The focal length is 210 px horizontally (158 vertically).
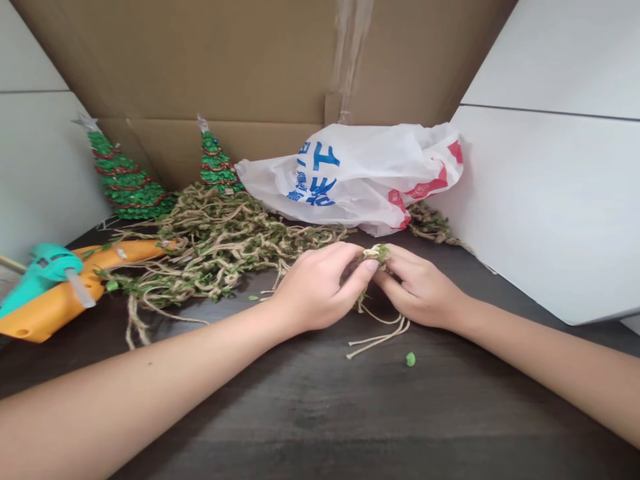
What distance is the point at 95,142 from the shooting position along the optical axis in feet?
0.966

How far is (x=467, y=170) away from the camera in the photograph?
1.114 feet

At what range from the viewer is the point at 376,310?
0.249 metres

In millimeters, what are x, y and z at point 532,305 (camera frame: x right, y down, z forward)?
(262, 108, 278)

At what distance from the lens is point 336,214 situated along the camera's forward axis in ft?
1.192

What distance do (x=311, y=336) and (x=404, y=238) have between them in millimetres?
266

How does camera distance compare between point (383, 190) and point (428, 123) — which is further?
point (428, 123)

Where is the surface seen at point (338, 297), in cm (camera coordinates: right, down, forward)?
(1.6, 6.8, 19.2)

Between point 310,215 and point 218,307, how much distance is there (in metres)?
0.220

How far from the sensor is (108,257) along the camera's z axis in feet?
0.827

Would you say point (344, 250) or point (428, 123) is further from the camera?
point (428, 123)

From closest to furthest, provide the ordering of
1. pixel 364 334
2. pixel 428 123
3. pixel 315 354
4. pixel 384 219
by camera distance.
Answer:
pixel 315 354, pixel 364 334, pixel 384 219, pixel 428 123

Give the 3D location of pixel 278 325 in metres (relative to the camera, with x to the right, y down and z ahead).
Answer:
(-0.037, 0.098, 0.181)

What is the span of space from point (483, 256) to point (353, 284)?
26.8cm

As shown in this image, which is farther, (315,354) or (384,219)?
(384,219)

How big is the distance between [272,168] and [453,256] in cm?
32.8

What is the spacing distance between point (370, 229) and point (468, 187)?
0.553 feet

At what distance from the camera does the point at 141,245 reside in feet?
0.890

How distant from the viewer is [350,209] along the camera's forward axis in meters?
0.342

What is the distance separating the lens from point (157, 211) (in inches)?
14.93

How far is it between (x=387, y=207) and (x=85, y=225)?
542 millimetres

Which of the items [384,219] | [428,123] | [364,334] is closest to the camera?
[364,334]

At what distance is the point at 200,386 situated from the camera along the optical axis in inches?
5.78
